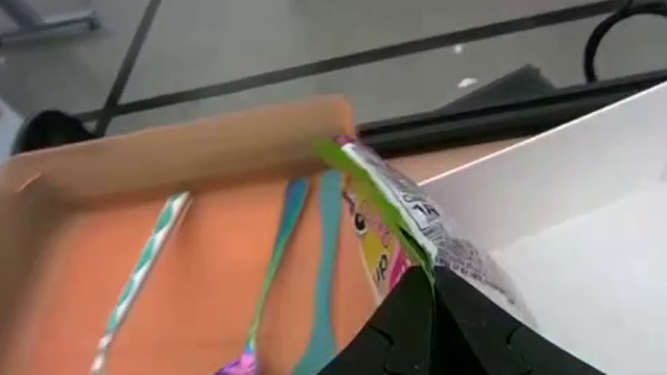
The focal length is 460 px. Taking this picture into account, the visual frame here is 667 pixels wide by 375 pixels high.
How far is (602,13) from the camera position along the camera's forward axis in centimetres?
145.2

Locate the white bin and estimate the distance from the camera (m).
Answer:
(660, 227), 0.227 m

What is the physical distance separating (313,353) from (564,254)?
5.95 inches

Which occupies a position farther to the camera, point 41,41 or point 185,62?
point 41,41

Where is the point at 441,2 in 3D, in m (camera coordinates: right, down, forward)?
(0.422, -0.718, 1.755)

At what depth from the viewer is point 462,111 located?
0.304m

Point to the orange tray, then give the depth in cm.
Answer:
(84, 278), 34.8 cm

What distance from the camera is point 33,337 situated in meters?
0.332

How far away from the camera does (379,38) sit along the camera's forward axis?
5.770 ft

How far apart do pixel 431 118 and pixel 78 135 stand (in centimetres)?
31.7

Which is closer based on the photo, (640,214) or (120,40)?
(640,214)

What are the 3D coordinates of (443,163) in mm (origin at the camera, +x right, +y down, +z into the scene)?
(74, -16, 303)

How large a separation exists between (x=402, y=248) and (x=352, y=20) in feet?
6.238

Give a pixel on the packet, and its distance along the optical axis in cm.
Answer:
(380, 232), 12.5 cm

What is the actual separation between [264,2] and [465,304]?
229.0 cm

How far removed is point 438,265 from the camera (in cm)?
10.1

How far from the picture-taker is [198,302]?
0.303 meters

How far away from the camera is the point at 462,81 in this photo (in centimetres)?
150.1

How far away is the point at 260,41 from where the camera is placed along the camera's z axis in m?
2.012

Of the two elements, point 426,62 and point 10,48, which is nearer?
point 426,62
